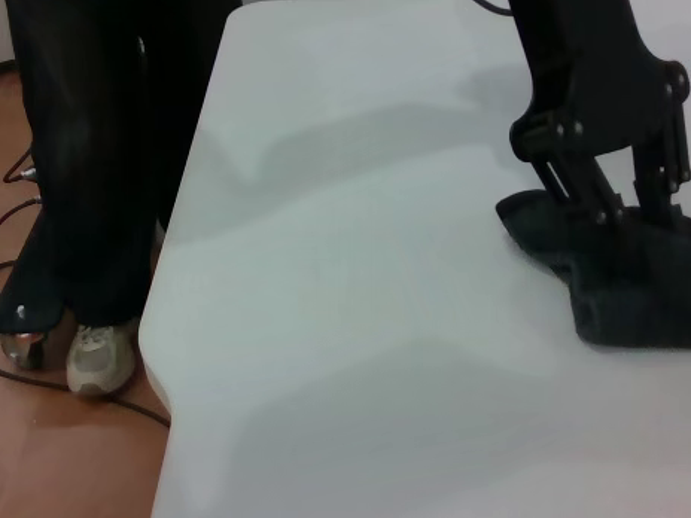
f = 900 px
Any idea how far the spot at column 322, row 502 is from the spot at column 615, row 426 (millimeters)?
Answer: 116
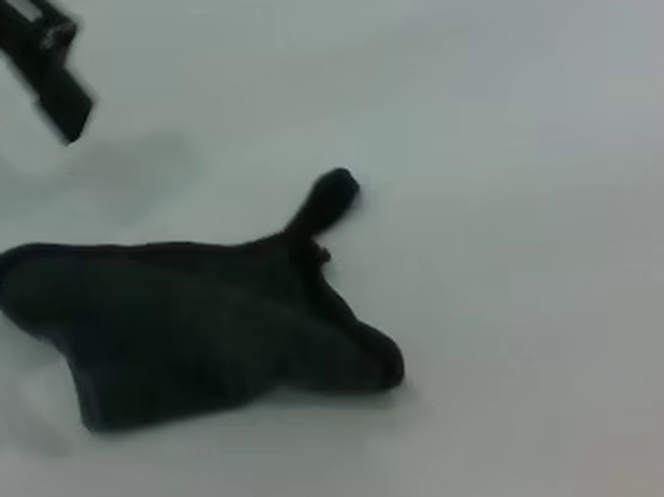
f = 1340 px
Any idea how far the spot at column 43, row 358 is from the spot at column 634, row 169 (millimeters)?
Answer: 237
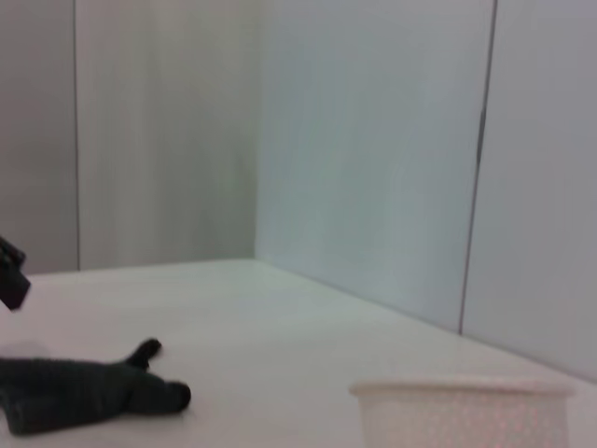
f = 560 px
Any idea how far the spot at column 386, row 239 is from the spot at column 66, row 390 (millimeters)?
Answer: 405
